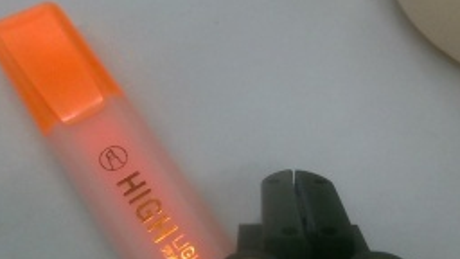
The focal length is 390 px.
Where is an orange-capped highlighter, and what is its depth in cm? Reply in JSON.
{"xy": [169, 238], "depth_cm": 9.9}
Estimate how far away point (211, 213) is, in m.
0.109
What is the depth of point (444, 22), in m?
0.126
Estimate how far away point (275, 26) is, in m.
0.138
